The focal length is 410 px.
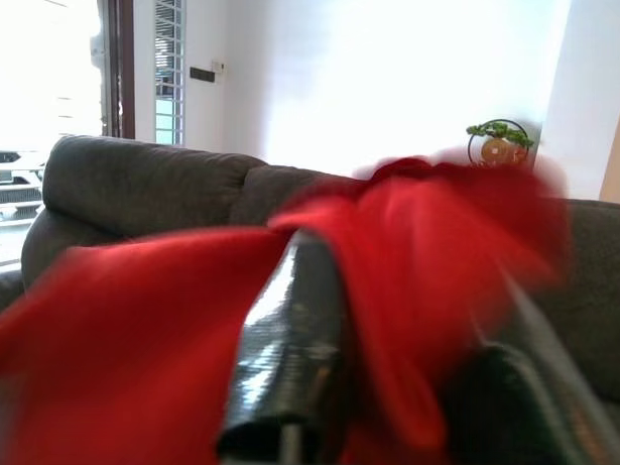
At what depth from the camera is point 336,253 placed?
6.6 cm

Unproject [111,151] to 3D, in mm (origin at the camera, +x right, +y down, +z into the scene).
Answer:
(-434, -176, 889)

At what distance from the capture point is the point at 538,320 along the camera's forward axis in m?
0.063

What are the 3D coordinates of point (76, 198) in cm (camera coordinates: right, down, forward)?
(-52.0, -7.6, 90.5)

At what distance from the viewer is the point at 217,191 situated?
77.0cm

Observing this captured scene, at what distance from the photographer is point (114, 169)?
0.861m

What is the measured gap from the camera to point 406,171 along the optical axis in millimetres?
84

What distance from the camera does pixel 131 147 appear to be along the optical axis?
0.880 m

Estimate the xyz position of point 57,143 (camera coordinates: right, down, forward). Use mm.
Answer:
(-630, -222, 1015)

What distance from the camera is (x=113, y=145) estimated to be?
905mm

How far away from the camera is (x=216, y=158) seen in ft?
2.646

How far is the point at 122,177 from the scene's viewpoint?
0.846 m
